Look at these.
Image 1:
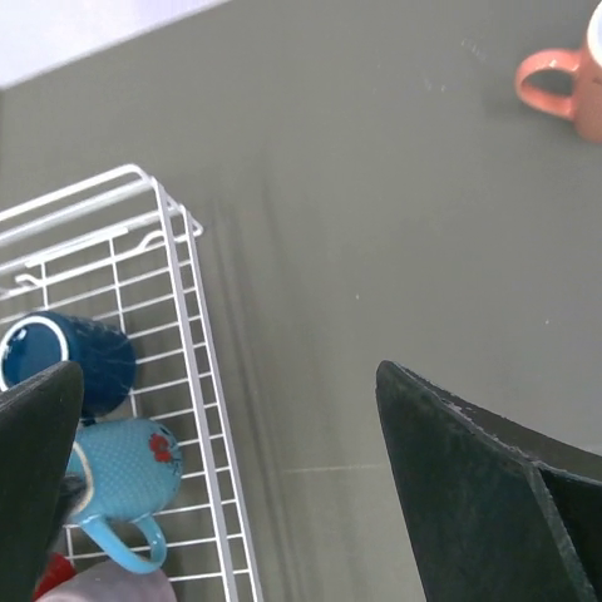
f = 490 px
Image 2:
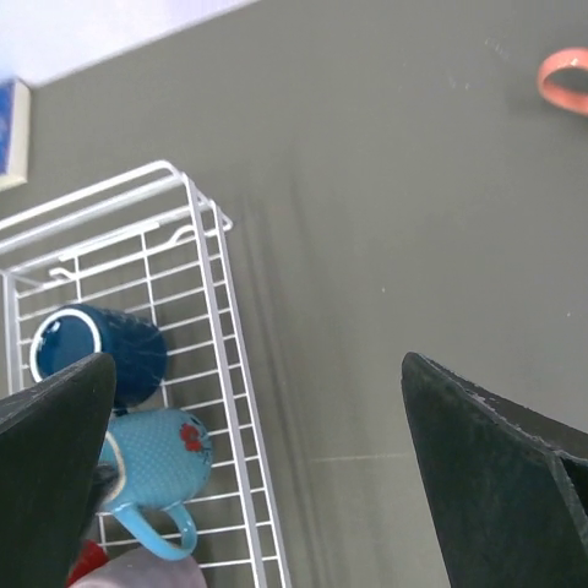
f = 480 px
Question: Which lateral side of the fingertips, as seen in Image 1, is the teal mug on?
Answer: left

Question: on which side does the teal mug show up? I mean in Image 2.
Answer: left

